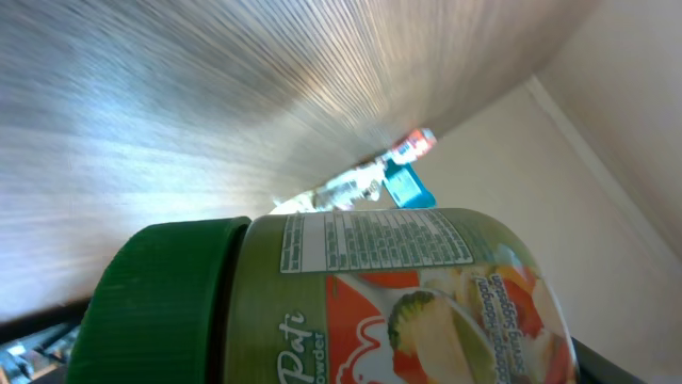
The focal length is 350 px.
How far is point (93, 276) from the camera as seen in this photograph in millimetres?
331

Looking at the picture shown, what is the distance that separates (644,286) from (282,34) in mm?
988

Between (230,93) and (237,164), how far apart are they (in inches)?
4.12

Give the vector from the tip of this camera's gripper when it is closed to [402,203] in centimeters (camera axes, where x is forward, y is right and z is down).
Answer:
(53.3, 11.1, -1.5)

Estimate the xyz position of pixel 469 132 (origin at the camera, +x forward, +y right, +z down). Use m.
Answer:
(0.857, 0.317, -0.149)

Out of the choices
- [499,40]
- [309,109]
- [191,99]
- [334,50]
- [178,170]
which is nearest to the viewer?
[191,99]

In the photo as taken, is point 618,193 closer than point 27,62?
No

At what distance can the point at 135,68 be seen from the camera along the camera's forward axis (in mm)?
136

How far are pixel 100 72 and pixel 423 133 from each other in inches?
21.01

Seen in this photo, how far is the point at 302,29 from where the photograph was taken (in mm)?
173

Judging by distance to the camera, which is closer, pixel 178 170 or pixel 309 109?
pixel 178 170

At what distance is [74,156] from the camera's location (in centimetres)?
16.2

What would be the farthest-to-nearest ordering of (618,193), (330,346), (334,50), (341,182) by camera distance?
(618,193), (341,182), (334,50), (330,346)

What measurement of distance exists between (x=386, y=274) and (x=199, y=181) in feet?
0.789

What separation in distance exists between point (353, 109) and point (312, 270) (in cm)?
27.1

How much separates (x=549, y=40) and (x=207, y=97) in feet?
1.903

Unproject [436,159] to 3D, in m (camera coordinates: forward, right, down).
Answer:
(0.876, 0.240, -0.084)

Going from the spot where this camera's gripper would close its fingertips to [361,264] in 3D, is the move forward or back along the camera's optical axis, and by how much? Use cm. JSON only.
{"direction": "back", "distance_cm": 2.7}

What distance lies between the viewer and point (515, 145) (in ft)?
2.741

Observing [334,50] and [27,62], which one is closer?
[27,62]

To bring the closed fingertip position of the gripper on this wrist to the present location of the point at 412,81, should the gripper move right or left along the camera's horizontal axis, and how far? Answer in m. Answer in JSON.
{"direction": "right", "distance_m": 0.072}

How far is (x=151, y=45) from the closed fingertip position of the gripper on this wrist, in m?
0.120

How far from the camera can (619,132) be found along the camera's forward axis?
0.658 m

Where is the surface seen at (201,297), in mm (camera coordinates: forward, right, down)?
(64, -26, 19)

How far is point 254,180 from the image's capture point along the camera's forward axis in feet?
1.139

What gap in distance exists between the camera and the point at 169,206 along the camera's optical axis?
0.284 m

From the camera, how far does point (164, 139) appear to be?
19.2 centimetres
